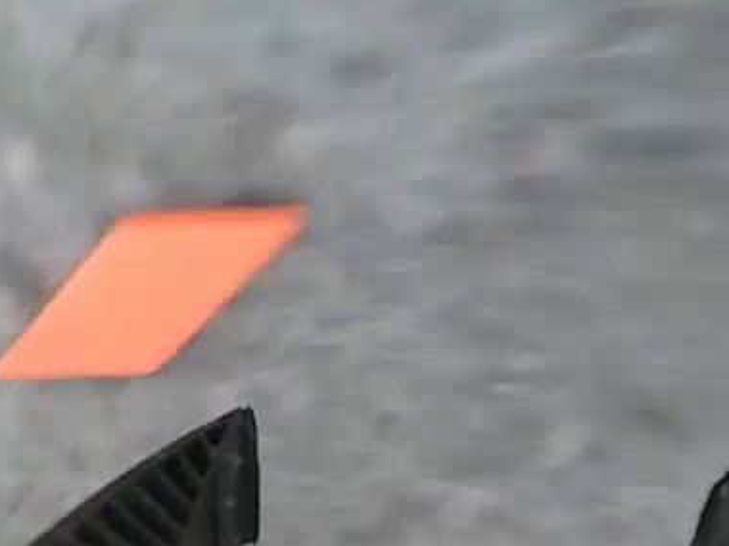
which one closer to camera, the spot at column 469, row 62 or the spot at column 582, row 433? spot at column 469, row 62
